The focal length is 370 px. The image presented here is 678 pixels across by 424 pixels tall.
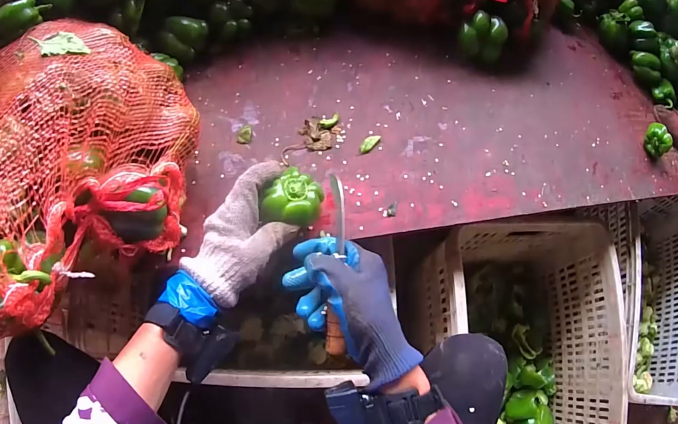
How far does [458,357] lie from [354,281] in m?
0.132

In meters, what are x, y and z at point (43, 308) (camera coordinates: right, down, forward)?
(-0.282, 0.086, 0.262)

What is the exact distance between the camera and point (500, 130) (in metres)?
0.523

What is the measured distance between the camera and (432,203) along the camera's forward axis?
464mm

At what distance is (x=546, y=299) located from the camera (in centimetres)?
73.7

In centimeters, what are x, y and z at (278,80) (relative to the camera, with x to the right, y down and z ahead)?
(-8.8, -20.6, 54.3)

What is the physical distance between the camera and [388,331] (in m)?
0.293

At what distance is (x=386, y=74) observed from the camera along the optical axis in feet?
1.818

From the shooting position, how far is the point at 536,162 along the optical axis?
50.7cm

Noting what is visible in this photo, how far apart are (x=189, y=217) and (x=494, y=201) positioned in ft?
1.340

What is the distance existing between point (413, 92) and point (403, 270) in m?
0.379

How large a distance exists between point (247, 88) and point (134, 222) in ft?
0.922

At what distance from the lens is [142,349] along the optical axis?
0.288 metres

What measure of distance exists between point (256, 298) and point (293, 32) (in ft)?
1.542

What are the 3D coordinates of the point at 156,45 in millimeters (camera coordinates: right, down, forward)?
(-283, -279, 502)

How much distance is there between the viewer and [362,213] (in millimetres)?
459

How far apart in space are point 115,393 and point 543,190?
0.580 m

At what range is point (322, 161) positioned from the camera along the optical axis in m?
0.490
